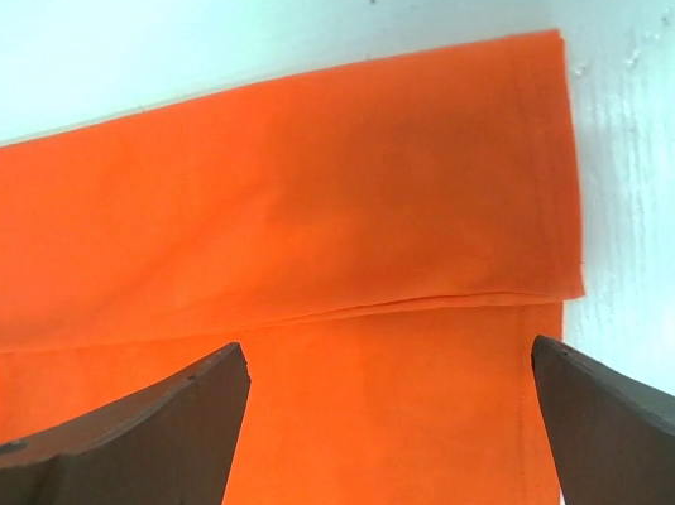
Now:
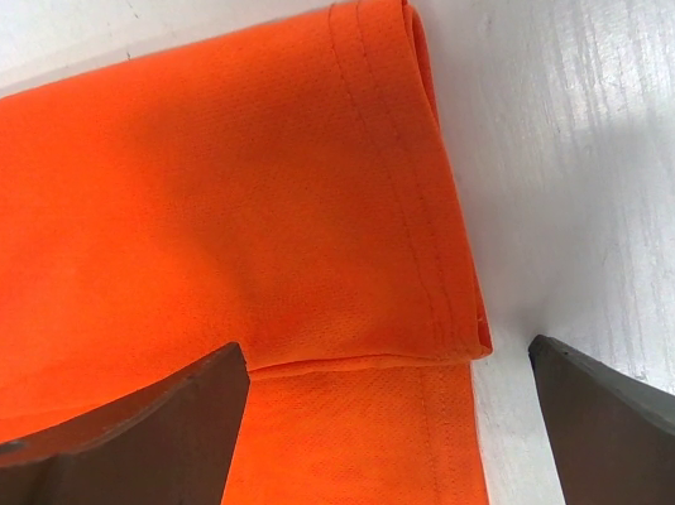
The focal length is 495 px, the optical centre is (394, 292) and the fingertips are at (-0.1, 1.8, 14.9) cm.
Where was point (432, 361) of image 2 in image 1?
[539, 298]
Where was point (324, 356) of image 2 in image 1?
[452, 293]
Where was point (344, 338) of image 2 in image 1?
[471, 280]
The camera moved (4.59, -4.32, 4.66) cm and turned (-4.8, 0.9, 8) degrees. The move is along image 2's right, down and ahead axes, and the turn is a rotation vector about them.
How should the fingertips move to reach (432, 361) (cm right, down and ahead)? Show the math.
In image 1: (539, 298)
Lens distortion: small
Corrected for the turn = (539, 298) rotated by (4.8, -0.9, -8) degrees = (528, 237)
Parallax in y = 237 - 361 = -124 px
Pixels from centre = 237 - 292 = -55 px
Depth = (focal length * move down - pixels from centre * move ahead) / parallax = (495 * (-4.32) - (-55) * 4.66) / (-124) = (-2138.4 - (-256.3)) / (-124) = -1882.1 / (-124) = 15.2 cm
Right of the camera = (x - centre x) * depth / focal length = (432 - 394) * 15.2 / 495 = 1.2 cm
Down from the camera = (y - centre y) * depth / focal length = (361 - 292) * 15.2 / 495 = 2.1 cm
From the fingertips = (right, down, depth) - fingertips = (1.2, 2.1, 15.2) - (-0.1, 1.8, 14.9) = (1.3, 0.3, 0.3) cm
Would the fingertips close on that exact spot? yes
